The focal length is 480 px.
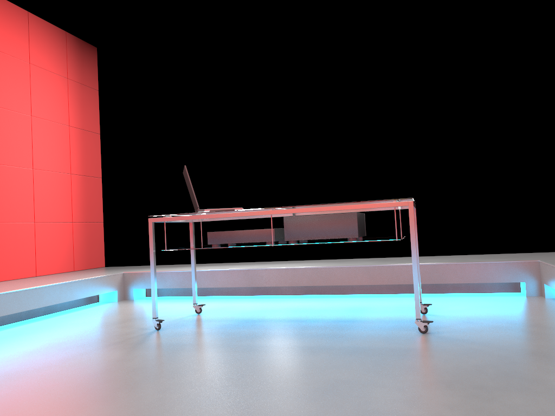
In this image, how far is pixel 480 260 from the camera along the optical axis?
3.66m

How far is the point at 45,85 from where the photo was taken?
4.69 metres

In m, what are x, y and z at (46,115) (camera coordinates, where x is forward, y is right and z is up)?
(4.68, -2.25, 0.90)

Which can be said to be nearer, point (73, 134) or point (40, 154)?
point (40, 154)

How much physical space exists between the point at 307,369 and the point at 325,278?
1917mm

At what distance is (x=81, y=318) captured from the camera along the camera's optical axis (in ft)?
11.3

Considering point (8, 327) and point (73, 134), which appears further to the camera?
point (73, 134)

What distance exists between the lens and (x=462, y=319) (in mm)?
2732

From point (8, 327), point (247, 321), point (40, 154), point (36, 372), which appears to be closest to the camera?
point (36, 372)

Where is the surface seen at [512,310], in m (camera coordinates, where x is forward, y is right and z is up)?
(2.92, 1.43, -0.62)

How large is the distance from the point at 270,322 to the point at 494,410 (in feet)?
5.50

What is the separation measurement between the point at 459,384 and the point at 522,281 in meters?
2.08

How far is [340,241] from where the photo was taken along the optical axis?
271cm

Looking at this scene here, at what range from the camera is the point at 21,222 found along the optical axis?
14.2 feet

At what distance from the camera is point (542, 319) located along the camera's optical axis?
262 centimetres

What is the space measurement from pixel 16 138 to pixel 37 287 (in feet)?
5.33

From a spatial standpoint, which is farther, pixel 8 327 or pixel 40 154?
pixel 40 154

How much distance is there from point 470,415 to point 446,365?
1.64 feet

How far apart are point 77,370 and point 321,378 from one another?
1.07 meters

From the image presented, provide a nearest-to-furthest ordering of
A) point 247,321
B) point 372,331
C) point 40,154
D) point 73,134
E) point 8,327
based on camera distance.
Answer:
point 372,331 → point 247,321 → point 8,327 → point 40,154 → point 73,134

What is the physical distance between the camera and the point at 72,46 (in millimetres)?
5095

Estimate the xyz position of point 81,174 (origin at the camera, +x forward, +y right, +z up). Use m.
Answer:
(5.10, -2.08, 0.35)

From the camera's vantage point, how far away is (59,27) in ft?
16.2
